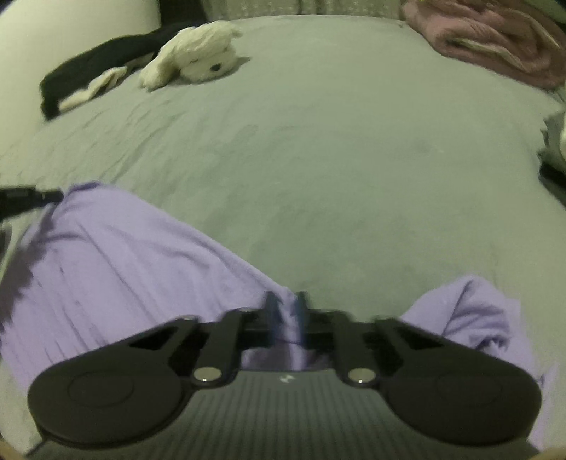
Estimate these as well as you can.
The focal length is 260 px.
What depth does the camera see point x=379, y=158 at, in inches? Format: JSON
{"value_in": 9.4}
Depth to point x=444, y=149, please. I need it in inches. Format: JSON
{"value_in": 9.6}
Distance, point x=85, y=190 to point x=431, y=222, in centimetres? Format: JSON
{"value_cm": 37.6}
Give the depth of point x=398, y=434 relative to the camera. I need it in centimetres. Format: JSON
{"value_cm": 3.3}
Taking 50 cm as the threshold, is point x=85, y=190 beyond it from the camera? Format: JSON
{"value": false}
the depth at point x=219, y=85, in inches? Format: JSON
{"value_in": 15.7}
